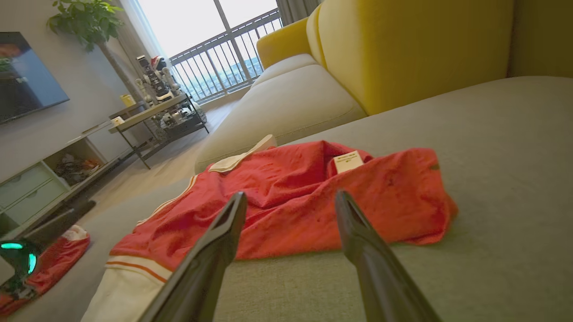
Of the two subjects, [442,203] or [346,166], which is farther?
[346,166]

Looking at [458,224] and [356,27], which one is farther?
[356,27]

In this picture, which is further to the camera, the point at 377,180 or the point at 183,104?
the point at 183,104

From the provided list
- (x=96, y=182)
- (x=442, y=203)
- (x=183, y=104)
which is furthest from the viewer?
(x=183, y=104)

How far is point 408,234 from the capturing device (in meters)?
0.165

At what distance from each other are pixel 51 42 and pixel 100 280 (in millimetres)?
3533

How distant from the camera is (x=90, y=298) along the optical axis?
25.4cm

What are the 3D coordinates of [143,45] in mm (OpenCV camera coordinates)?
(-2162, -2006, 3241)

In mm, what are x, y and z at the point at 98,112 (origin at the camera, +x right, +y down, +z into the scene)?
(-2316, -820, 2650)

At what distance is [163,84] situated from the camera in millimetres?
2633

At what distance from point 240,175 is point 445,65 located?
498mm

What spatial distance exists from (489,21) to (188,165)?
1.843m

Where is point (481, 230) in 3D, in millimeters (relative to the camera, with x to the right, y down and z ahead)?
(145, 38, 160)

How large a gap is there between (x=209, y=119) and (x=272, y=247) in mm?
3228

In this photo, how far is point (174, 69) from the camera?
3614mm

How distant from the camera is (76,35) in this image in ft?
8.244

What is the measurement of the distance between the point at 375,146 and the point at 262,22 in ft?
12.277

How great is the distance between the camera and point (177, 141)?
2681 millimetres

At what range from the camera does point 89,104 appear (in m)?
2.565

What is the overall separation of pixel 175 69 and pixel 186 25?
27.14 inches

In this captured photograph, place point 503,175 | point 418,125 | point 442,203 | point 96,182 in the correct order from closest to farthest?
point 442,203 < point 503,175 < point 418,125 < point 96,182

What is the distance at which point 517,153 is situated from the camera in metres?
0.204

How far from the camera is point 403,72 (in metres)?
0.487
